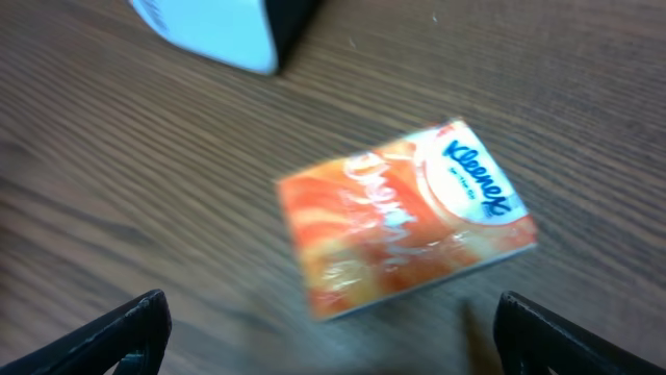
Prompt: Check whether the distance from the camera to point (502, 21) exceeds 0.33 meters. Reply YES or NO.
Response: NO

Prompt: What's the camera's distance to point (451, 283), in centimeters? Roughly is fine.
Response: 13

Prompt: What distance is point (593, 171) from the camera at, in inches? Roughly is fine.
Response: 5

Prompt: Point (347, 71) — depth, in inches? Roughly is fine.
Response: 7

